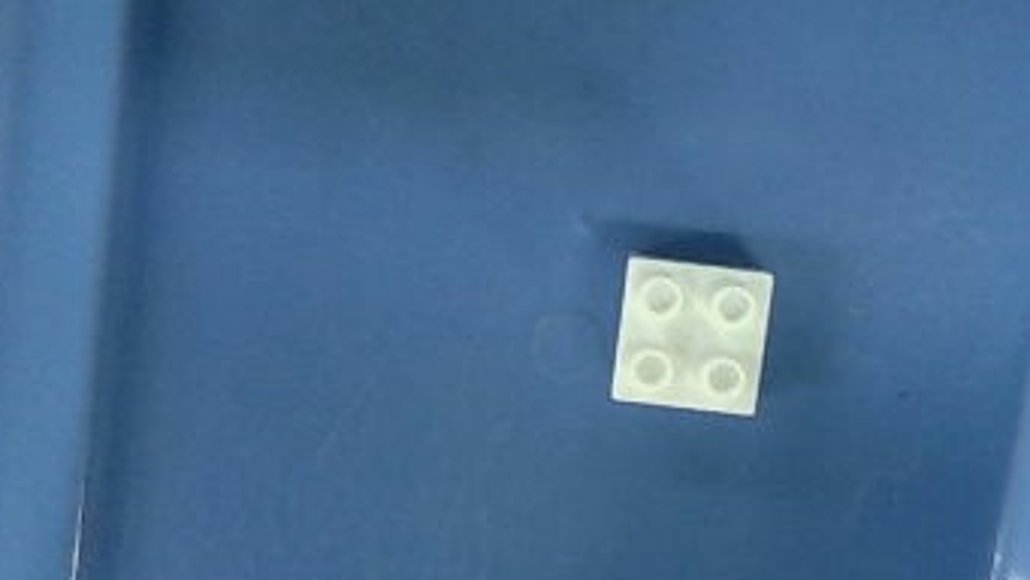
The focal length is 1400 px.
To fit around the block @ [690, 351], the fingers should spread 3.6 cm.
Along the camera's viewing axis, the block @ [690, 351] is 35.2 cm out.
